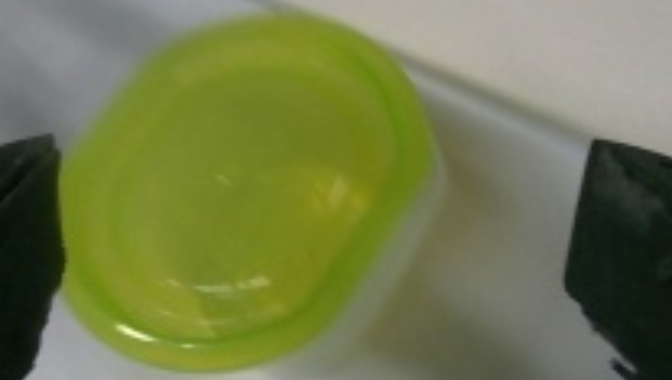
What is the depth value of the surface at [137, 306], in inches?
6.9 inches
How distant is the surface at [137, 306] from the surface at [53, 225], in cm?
9.3 centimeters
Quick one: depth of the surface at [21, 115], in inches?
12.5 inches
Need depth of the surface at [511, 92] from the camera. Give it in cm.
22.5 centimeters
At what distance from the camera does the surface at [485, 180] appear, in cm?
22.8 centimeters
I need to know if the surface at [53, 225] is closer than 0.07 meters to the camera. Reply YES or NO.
NO
